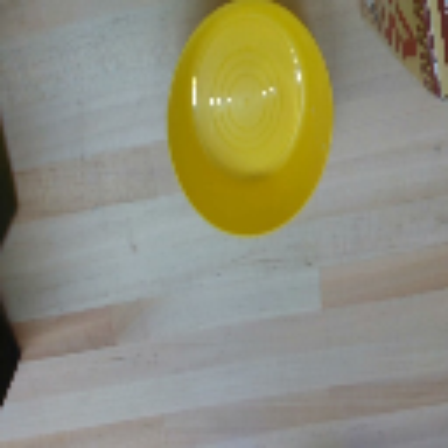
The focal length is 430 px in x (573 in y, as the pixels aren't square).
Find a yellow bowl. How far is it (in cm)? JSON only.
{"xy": [250, 106], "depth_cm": 34.8}
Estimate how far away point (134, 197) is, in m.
0.378
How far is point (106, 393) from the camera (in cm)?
45.0
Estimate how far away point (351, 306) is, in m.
0.413
